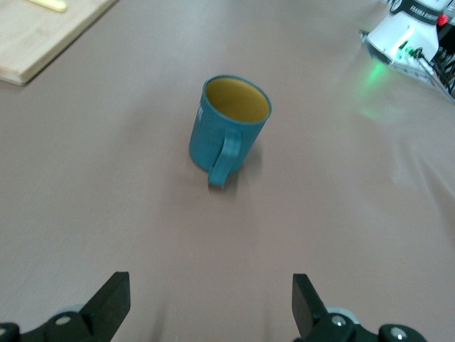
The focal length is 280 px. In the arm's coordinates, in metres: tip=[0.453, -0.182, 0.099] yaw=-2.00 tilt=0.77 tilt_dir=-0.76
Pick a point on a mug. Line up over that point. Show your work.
Mug: at (227, 132)
Where the gripper would land: (184, 310)
Offset right in the image ≈ 0.021 m
Offset up in the image ≈ 0.157 m
Image right, in the arm's axes = (cos(yaw), sin(yaw)) = (cos(-2.00), sin(-2.00)) = (-0.416, -0.909)
Image up, in the arm's axes = (-sin(yaw), cos(yaw)) = (0.909, -0.416)
Move = offset right × image right + offset up × image up = 0.021 × (-0.416, -0.909) + 0.157 × (0.909, -0.416) = (0.134, -0.084) m
Target = tip + move = (0.453, -0.182) + (0.134, -0.084) = (0.587, -0.266) m
Distance to move = √(0.134² + (-0.084)²) = 0.158 m
Lined up before the move (within 0.02 m)? 0.158 ≥ 0.02, so no
